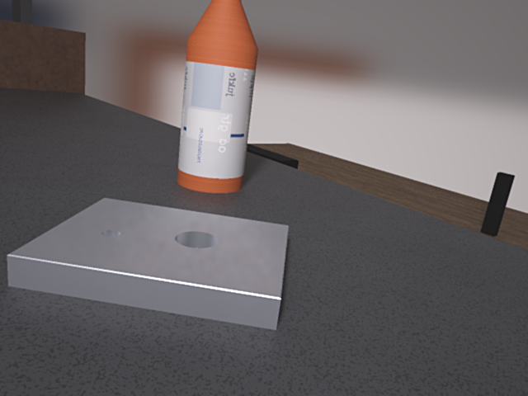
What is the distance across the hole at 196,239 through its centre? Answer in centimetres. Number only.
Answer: 2.6
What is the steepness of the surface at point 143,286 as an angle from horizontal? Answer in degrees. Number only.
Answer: 90
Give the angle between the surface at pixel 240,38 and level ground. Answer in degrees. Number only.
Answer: 62
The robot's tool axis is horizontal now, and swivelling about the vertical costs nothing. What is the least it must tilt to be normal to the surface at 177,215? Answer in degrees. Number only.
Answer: 90
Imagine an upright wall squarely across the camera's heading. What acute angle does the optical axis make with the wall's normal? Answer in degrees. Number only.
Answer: 16
